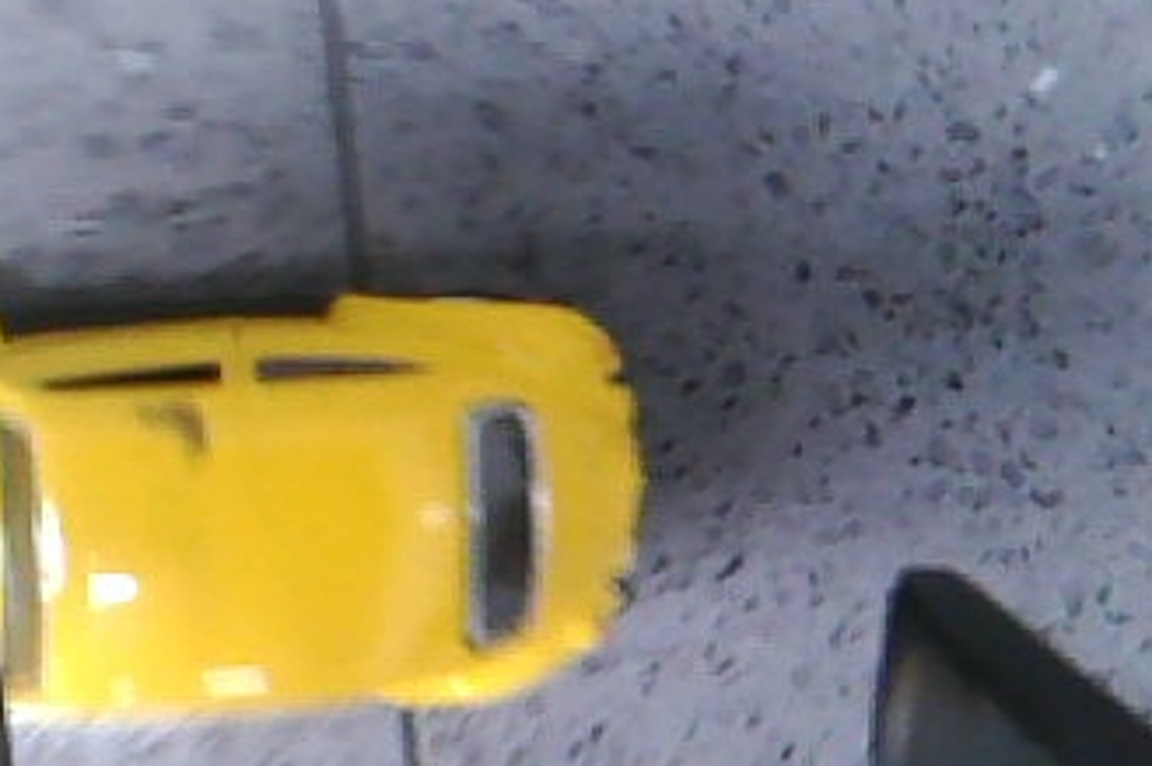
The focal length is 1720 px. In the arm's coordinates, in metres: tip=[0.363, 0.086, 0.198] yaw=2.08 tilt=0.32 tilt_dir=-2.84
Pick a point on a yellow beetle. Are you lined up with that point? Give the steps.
Yellow beetle: pixel (365, 501)
Spot straight below the gripper: (434, 558)
Gap right in the image ≈ -0.007 m
Gap up in the image ≈ 0.006 m
Image right, in the arm's axes = (cos(yaw), sin(yaw)) = (cos(2.08), sin(2.08)) = (-0.487, 0.873)
Image up, in the arm's axes = (-sin(yaw), cos(yaw)) = (-0.873, -0.487)
Move = gap right × image right + gap up × image up = -0.007 × (-0.487, 0.873) + 0.006 × (-0.873, -0.487) = (-0.002, -0.009) m
Goal = tip + move = (0.363, 0.086) + (-0.002, -0.009) = (0.361, 0.077) m
Distance to move = √((-0.002)² + (-0.009)²) = 0.009 m
Lined up (within 0.02 m)? 0.009 < 0.02, so yes
